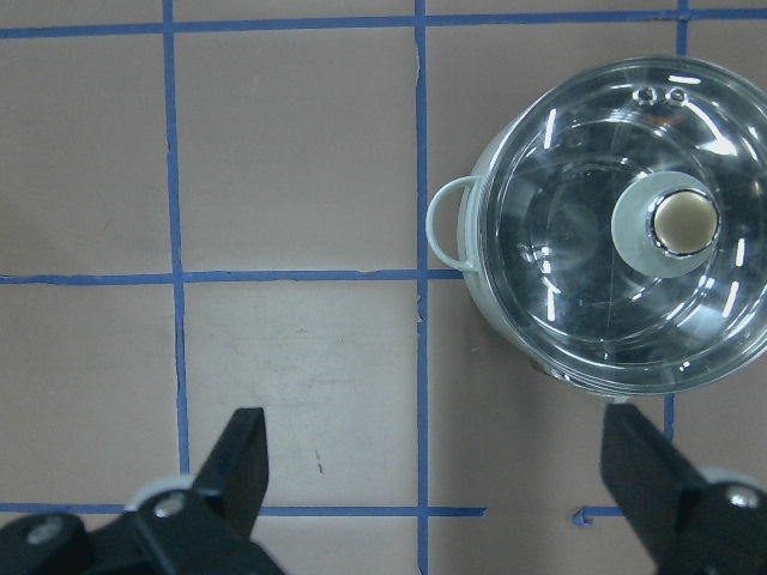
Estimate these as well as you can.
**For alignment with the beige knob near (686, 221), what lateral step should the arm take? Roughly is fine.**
Right: 0.16 m

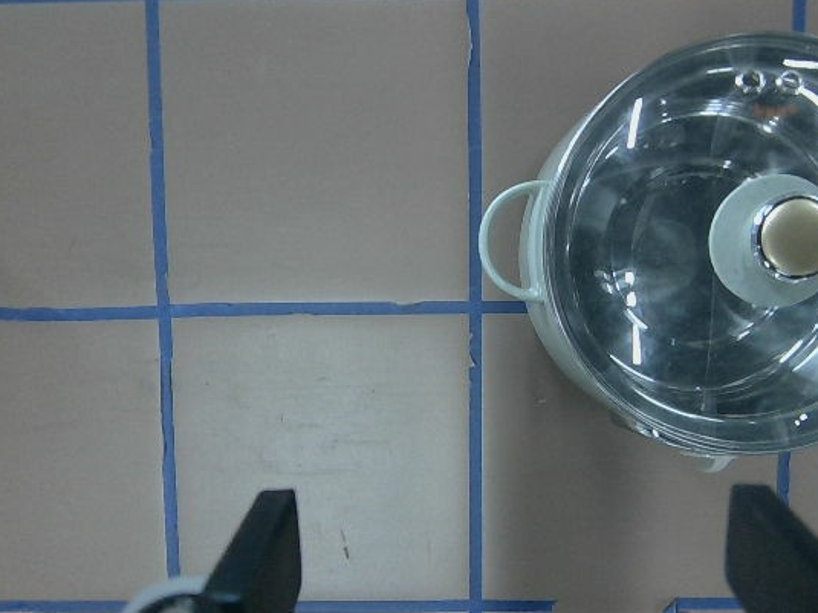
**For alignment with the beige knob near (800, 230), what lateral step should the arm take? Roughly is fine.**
Right: 0.15 m

